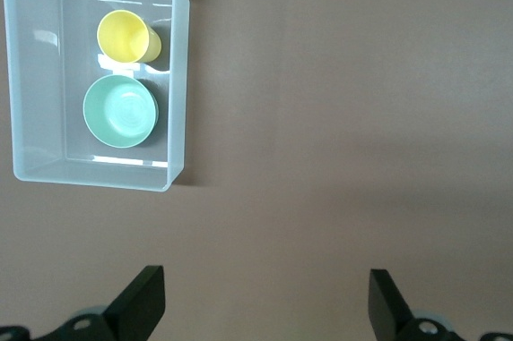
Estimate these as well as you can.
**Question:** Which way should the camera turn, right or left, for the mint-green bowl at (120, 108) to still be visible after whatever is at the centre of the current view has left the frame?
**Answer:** Left.

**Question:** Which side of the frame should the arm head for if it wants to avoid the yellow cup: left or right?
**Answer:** Right.

